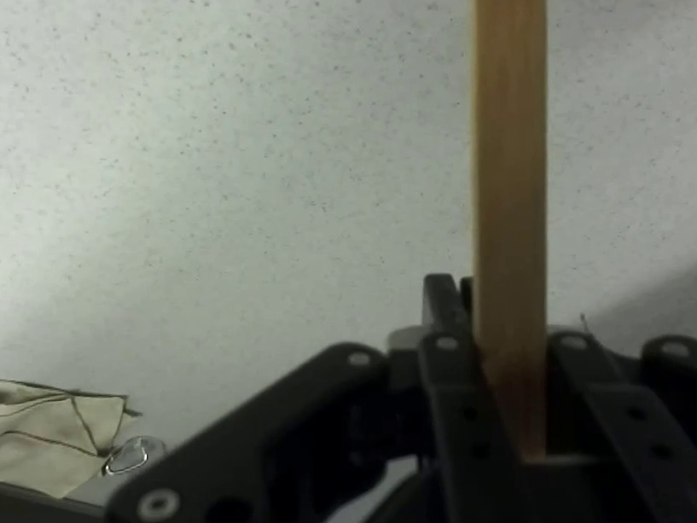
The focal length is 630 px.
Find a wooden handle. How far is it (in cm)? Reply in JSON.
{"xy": [502, 95], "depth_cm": 11.4}
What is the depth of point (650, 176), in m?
0.381
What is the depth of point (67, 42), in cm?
29.2
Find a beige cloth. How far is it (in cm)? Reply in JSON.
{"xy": [24, 434], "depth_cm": 55.7}
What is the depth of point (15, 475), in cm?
62.2
